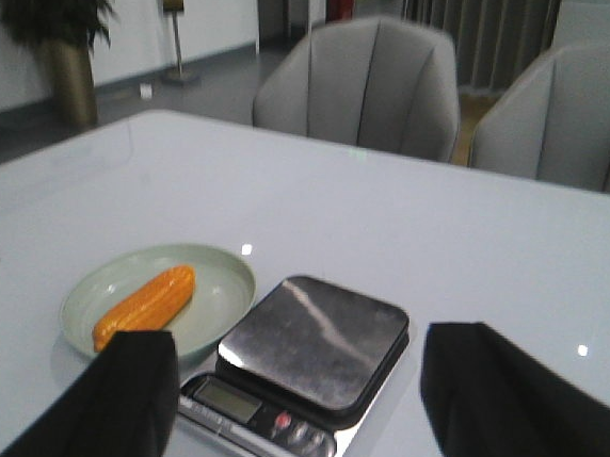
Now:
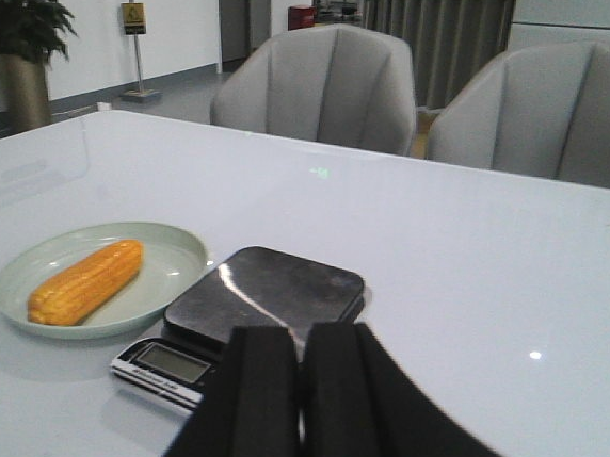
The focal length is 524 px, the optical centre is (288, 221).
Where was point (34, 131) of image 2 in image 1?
[83, 137]
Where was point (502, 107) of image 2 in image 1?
[550, 107]
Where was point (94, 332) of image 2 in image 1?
hidden
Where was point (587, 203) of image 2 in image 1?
out of view
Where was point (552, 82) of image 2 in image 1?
[604, 82]
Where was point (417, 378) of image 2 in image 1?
hidden
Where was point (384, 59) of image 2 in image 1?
[426, 56]
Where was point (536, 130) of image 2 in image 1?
[585, 132]
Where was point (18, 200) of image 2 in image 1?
[75, 215]
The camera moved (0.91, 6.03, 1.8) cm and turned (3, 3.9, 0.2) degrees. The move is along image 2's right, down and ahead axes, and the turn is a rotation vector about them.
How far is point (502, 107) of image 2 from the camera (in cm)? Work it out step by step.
Match in image 1: (550, 107)
Lens distortion: small
With the camera's turn undone = (550, 107) rotated by (-3, -3.9, -0.2) degrees = (504, 138)
Shift in y = 138 - 107 = 31 px
Pixels from centre = 138 - 221 = -83 px
Depth = (focal length × move down - pixels from centre × move ahead) / shift = (524 × 6.03 - (-83) × 1.8) / 31 = (3159.72 - (-149.4)) / 31 = 3309.12 / 31 = 106.7 cm
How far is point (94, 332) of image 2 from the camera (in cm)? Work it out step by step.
Match in image 1: hidden, so can't triangulate
Depth ≈ 43.2 cm
